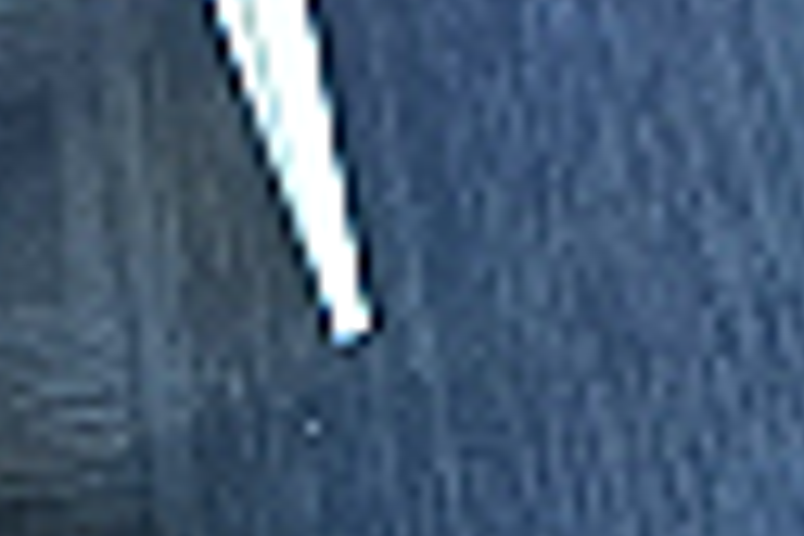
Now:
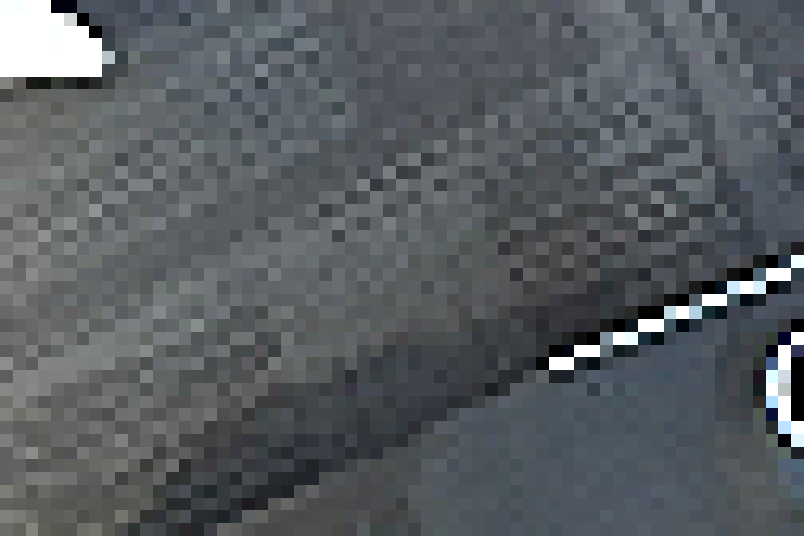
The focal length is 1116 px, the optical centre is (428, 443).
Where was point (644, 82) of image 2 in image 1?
[100, 332]
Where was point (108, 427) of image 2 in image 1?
out of view
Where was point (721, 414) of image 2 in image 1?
out of view
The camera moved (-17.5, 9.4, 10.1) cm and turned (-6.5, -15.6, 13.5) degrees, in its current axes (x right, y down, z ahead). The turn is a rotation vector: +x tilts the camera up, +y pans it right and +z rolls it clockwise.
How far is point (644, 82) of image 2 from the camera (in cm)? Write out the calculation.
Same point in image 1: (100, 332)
Lens distortion: small
Without the rotation = (100, 332) rotated by (6.5, 15.6, -13.5) degrees = (377, 253)
Parallax in x = 377 - 644 = -267 px
Pixels from centre = 377 - 428 = -51 px
Depth = (focal length * move right - pixels from centre * move ahead) / parallax = (1116 * (-17.5) - (-51) * 10.1) / (-267) = (-19530 - (-515.1)) / (-267) = -19014.9 / (-267) = 71.2 cm
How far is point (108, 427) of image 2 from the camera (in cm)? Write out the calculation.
Same point in image 1: out of view, so can't triangulate
Depth: about 82.6 cm
